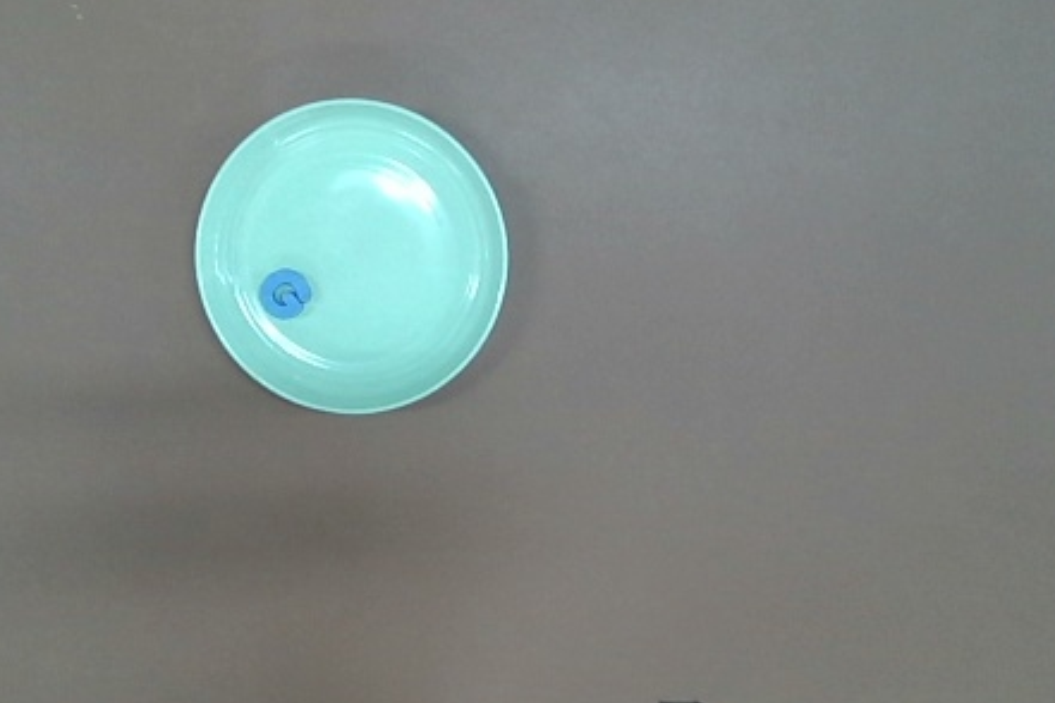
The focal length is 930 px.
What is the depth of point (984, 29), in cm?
57.9
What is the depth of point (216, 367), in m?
0.624
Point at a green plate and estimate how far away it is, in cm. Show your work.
Location: (352, 247)
Endpoints: (351, 101), (351, 412)
Apparent size = 412 - 101 = 311 px
Physical size ≈ 19.7 cm
Distance from the camera = focal length * physical size / apparent size = 930 * 19.7 / 311 = 58.9 cm
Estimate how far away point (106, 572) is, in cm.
65.0
